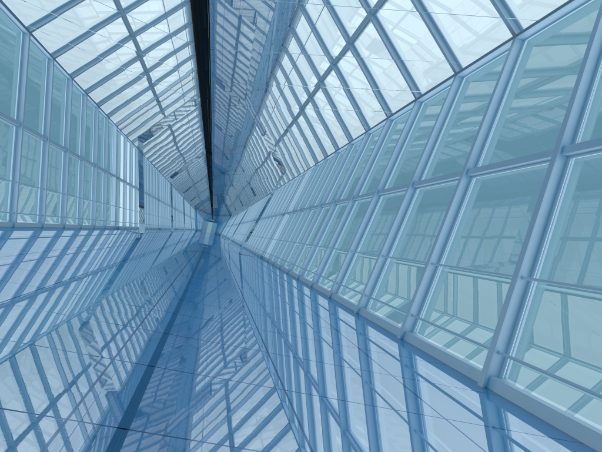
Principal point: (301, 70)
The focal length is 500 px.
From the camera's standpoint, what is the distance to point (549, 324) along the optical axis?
118 ft

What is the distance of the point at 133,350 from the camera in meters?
3.12

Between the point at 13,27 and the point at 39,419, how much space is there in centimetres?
3834

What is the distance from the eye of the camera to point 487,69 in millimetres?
41771

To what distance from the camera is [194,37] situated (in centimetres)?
795

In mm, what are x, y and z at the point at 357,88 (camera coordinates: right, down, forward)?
(1207, 379, 10589)

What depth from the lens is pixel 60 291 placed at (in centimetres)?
458

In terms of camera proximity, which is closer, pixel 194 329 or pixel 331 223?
pixel 194 329

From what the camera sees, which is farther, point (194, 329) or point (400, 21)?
point (400, 21)

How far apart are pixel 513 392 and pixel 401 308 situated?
24.5 metres

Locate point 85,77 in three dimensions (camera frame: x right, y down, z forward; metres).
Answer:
(-6.54, 0.22, 15.11)

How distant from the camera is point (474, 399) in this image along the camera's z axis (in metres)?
3.69

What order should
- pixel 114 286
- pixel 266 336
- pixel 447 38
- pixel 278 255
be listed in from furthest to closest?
pixel 278 255, pixel 447 38, pixel 114 286, pixel 266 336

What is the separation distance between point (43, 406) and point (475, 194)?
35693 mm

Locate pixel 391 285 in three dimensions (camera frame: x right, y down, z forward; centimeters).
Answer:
(461, 1091, 2528)

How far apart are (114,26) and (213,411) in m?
7.71

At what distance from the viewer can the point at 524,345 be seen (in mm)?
34219

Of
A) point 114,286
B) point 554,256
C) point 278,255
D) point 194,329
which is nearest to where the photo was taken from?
point 194,329

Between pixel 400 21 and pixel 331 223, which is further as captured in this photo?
pixel 331 223

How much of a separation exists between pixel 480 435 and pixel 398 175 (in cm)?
2701

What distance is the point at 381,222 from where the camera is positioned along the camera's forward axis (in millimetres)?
25778

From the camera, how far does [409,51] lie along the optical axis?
27.5 feet

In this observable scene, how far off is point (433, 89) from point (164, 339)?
8.11m
